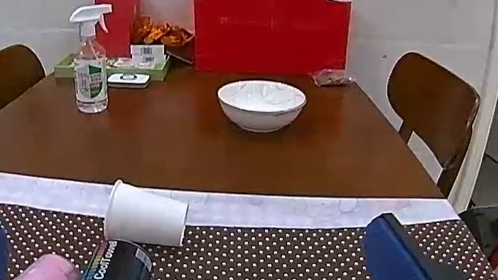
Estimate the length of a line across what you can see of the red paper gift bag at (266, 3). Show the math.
Actual size ≈ 42.8 cm
Edge pixels: (192, 2), (351, 6)
Size in the image = sqrt((351 - 192)^2 + (6 - 2)^2) = 159 px
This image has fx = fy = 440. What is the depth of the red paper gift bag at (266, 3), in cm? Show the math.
Depth = focal length * actual size / size in the image = 440 * 42.8 / 159 = 118.4 cm
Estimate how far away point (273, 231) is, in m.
0.531
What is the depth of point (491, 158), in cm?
221.1
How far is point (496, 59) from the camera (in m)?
1.281
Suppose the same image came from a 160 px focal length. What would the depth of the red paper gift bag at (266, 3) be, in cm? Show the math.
Depth = focal length * actual size / size in the image = 160 * 42.8 / 159 = 43.1 cm
